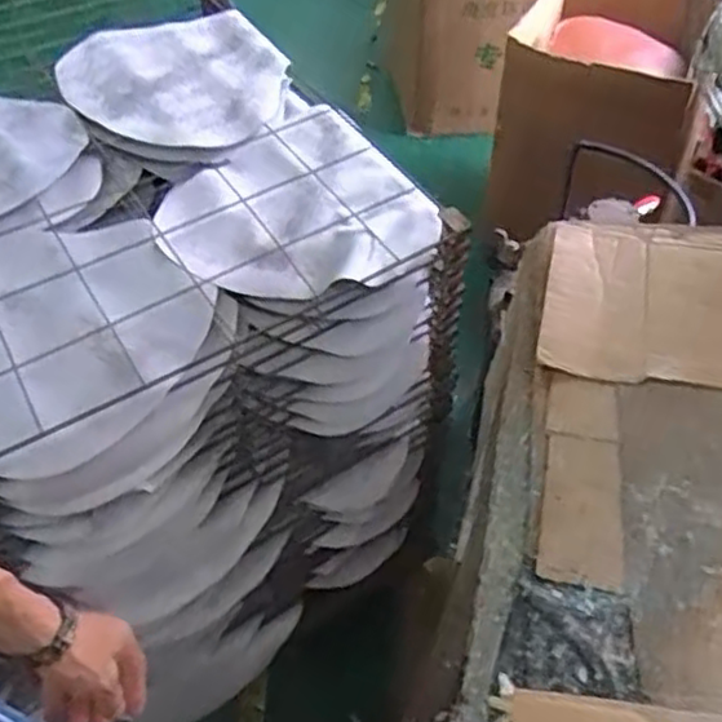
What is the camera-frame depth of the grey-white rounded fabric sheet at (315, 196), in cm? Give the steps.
Edge pixels: (201, 279), (362, 134)
Physical span across the view ≈ 26.2 cm
Span in pixels = sqrt((362 - 201)^2 + (279 - 134)^2) = 217 px
Focal length ≈ 810 px
Distance = focal length * physical span / span in pixels = 810 * 26.2 / 217 = 97.8 cm
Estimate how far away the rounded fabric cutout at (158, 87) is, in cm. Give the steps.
Edge pixels: (62, 98), (289, 61)
Physical span across the view ≈ 33.0 cm
Span in pixels = sqrt((289 - 62)^2 + (98 - 61)^2) = 230 px
Distance = focal length * physical span / span in pixels = 810 * 33.0 / 230 = 116.2 cm
